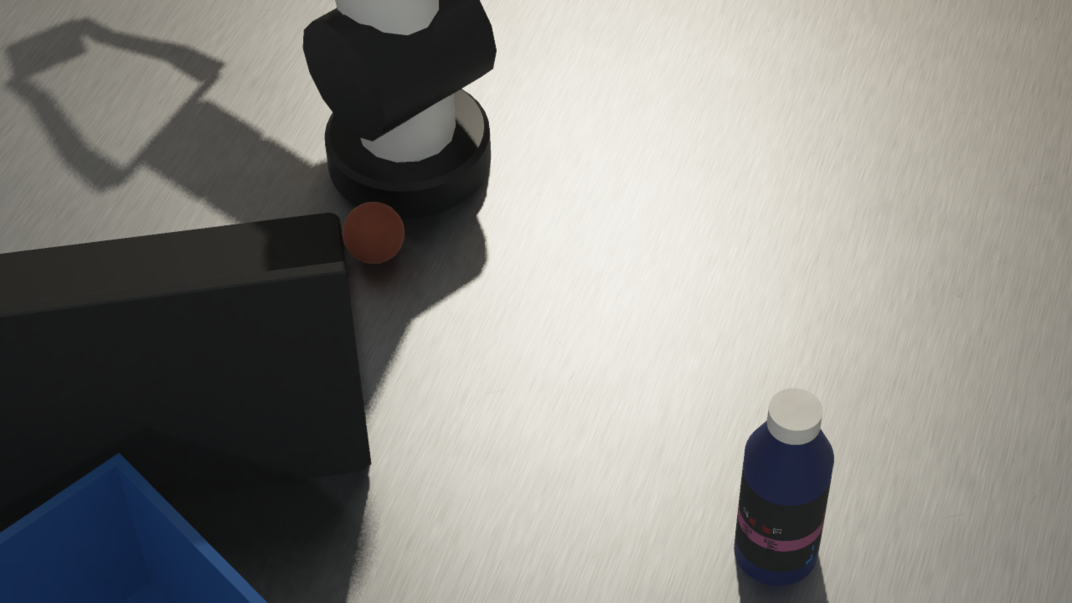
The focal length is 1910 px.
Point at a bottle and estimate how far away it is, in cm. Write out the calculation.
Location: (784, 491)
Endpoints: (741, 481), (829, 492)
Apparent span = sqrt((829 - 741)**2 + (492 - 481)**2) = 89 px
Real span ~ 5.0 cm
Distance from the camera = focal length * real span / apparent span = 1910 * 5.0 / 89 = 107.3 cm
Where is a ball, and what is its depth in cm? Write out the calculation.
Location: (373, 233)
Endpoints: (342, 232), (404, 232)
Apparent span = 404 - 342 = 62 px
Real span ~ 4.2 cm
Distance from the camera = focal length * real span / apparent span = 1910 * 4.2 / 62 = 129.4 cm
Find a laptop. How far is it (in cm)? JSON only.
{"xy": [180, 361], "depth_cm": 108.0}
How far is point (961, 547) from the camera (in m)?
1.164
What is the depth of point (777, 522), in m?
1.098
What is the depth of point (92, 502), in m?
1.069
